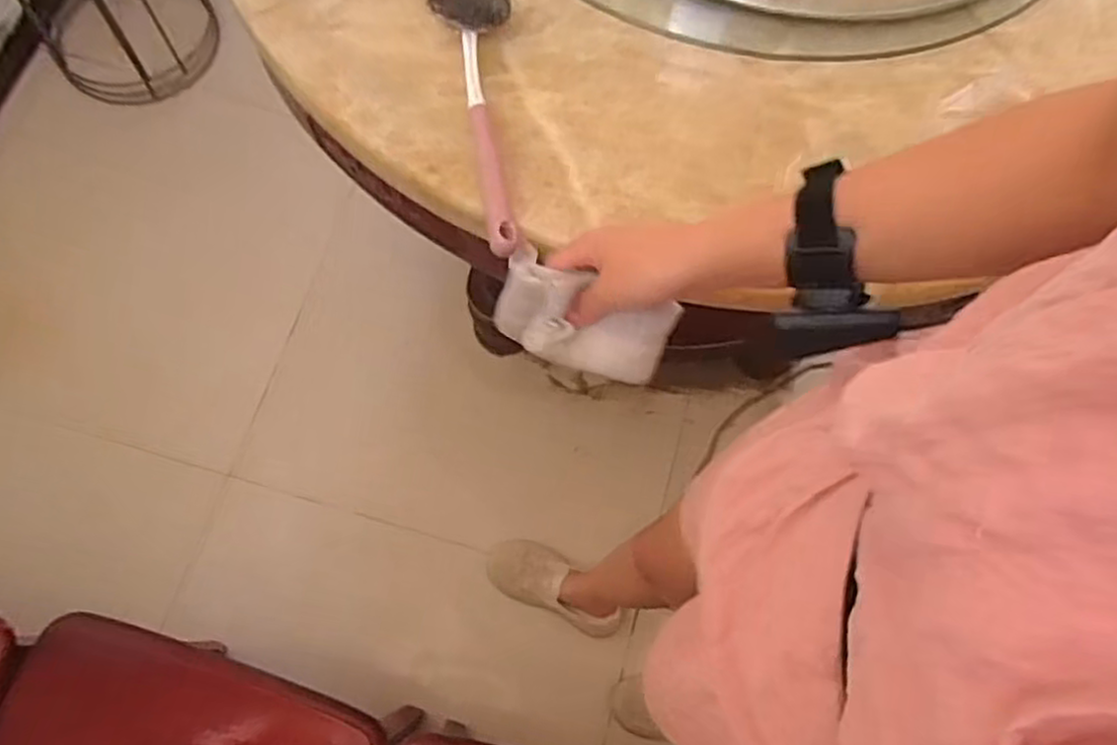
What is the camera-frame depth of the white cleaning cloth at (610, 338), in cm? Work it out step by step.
Edge pixels: (500, 292), (663, 354)
Actual size across the view ≈ 12.5 cm
Apparent size = √((663 - 500)² + (354 - 292)²) = 174 px
Focal length ≈ 710 px
Depth = focal length × actual size / apparent size = 710 × 12.5 / 174 = 51.0 cm
